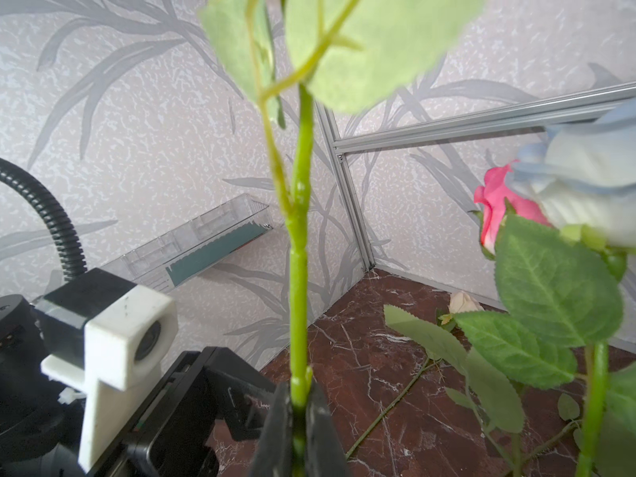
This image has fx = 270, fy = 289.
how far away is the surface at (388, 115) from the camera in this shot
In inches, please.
It's 25.5 inches away.

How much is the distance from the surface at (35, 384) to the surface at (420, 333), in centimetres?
About 24.2 centimetres apart.

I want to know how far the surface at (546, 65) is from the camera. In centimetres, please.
Its depth is about 42.5 centimetres.

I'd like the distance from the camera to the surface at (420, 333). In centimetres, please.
That's 20.2 centimetres.

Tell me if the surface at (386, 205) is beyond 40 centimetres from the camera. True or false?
true

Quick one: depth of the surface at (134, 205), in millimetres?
About 533 millimetres from the camera.

